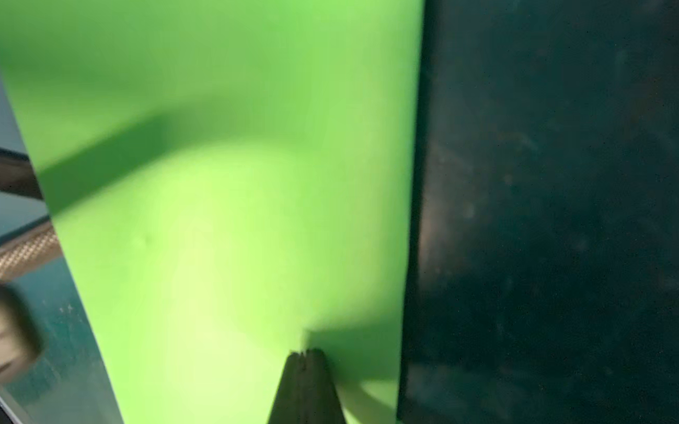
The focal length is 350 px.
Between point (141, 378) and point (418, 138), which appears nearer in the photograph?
point (418, 138)

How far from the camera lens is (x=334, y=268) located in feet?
0.264

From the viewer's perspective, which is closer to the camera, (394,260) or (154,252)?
(394,260)

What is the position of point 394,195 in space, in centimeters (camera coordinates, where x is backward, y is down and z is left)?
(-6.9, -0.3, -1.0)

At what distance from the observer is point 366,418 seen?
9.2cm

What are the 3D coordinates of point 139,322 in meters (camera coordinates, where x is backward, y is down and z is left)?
(-0.123, 0.037, 0.072)

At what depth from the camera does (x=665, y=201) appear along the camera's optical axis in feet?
0.177

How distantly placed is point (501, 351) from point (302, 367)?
0.043 meters

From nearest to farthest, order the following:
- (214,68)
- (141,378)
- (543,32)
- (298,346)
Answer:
(543,32)
(214,68)
(298,346)
(141,378)

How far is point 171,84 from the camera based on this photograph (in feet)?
0.256

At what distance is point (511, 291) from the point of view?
67 millimetres

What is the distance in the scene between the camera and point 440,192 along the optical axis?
6.6cm

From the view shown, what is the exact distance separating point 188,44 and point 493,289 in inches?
3.07

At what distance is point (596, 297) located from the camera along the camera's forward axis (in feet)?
0.203

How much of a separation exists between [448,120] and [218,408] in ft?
0.366

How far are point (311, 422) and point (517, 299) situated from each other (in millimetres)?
45

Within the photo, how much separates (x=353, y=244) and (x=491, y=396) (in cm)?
3.7

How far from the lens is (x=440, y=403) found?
82 millimetres

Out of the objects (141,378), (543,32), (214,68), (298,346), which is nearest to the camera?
(543,32)

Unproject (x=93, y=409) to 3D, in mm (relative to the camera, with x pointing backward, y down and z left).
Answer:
(-180, 96, 129)

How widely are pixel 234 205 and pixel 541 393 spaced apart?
2.79 inches

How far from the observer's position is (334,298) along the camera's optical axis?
0.273ft

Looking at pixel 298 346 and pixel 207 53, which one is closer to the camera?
pixel 207 53
